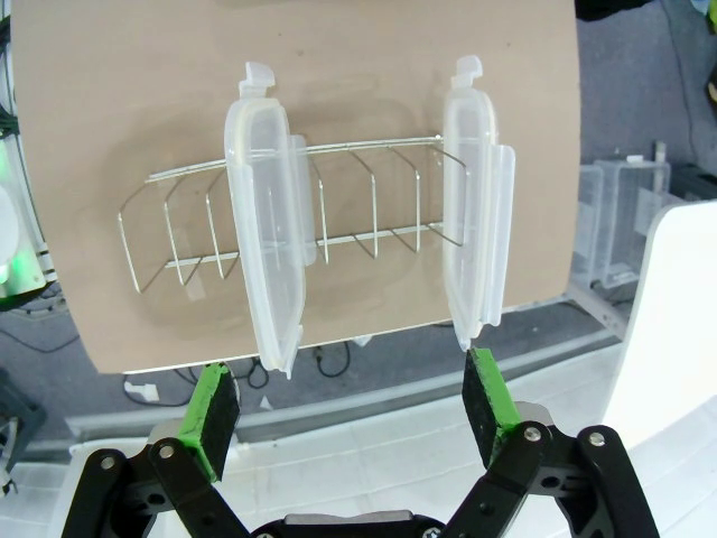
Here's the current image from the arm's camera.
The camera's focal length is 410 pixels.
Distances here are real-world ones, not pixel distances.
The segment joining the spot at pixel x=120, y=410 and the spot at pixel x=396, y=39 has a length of 173.6 centimeters.
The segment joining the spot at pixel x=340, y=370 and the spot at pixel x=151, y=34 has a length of 144.4 centimeters.
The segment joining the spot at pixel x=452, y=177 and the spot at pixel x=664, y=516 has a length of 143.3 centimeters.
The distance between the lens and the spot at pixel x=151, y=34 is 28.5 centimeters.
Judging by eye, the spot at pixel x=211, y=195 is 35.8 centimeters from the camera.
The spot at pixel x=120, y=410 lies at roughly 146.2 centimeters from the camera.
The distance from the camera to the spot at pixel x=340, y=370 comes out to 159.6 centimeters.
